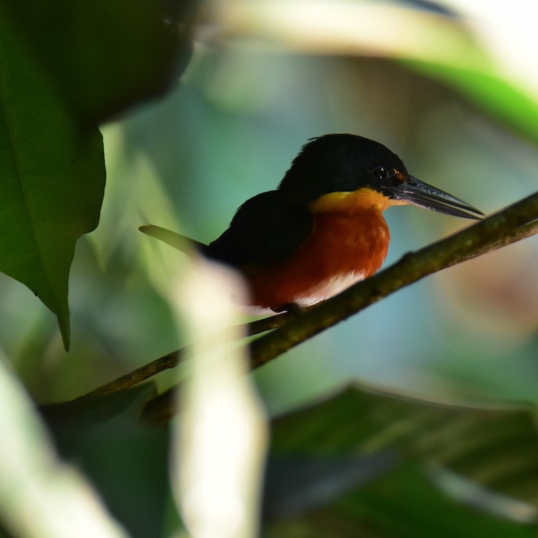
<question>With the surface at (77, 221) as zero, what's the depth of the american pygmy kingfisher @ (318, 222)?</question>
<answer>11cm</answer>
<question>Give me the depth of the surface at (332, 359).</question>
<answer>49cm</answer>
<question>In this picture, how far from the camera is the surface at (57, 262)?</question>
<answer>25cm</answer>
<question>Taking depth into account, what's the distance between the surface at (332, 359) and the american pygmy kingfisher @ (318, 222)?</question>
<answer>14cm</answer>
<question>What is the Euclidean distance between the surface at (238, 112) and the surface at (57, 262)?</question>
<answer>23cm</answer>
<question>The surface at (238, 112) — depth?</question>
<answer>47cm</answer>
